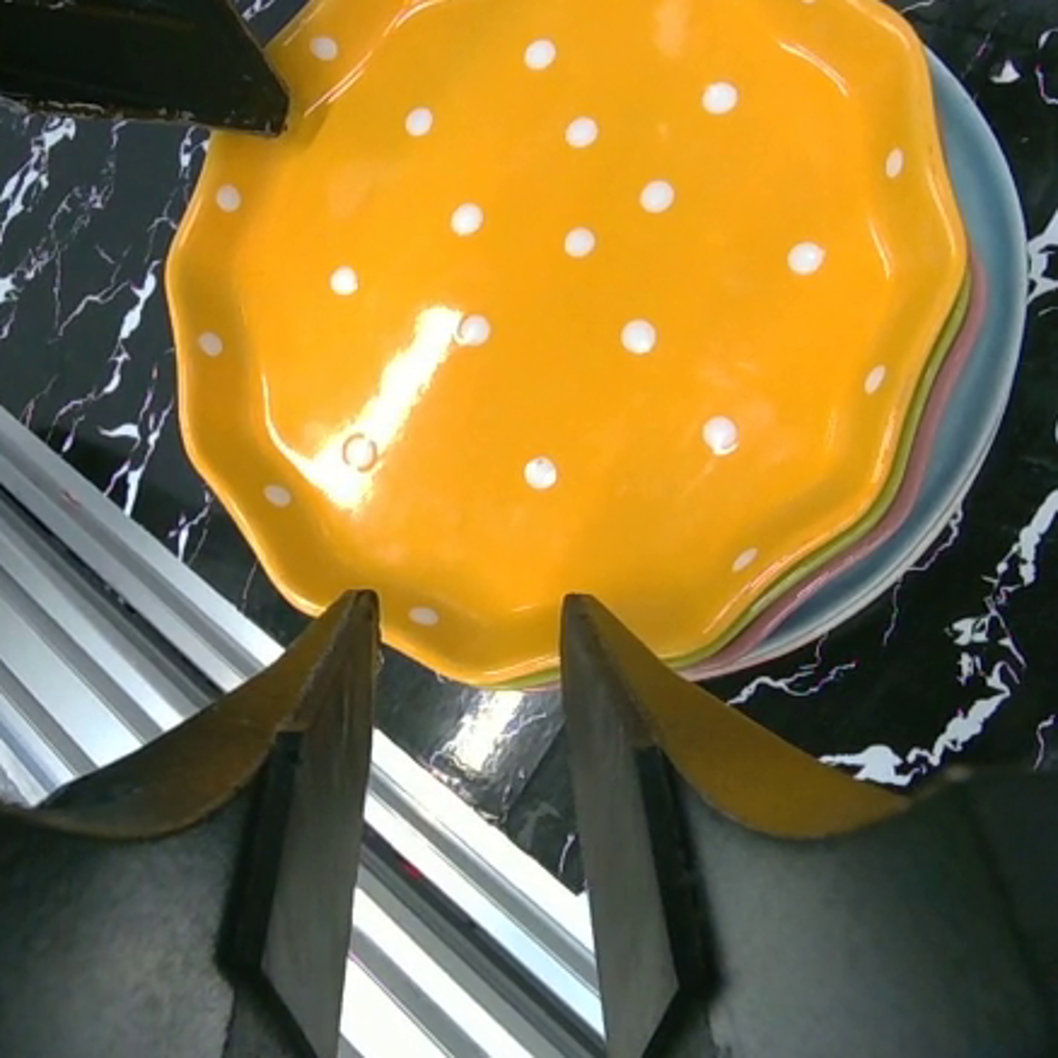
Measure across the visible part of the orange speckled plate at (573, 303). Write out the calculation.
Actual span ≈ 19.4 cm
Edge pixels: (170, 293), (957, 293)
Span in pixels = 957 - 170 = 787 px
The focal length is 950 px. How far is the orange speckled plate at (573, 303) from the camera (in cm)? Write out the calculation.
Depth = focal length · actual span / span in pixels = 950 · 19.4 / 787 = 23.4 cm
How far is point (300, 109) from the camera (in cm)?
26.0
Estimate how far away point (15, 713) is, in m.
0.376
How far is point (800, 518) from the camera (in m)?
0.206
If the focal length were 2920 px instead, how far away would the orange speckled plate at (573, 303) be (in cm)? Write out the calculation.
Depth = focal length · actual span / span in pixels = 2920 · 19.4 / 787 = 72.0 cm
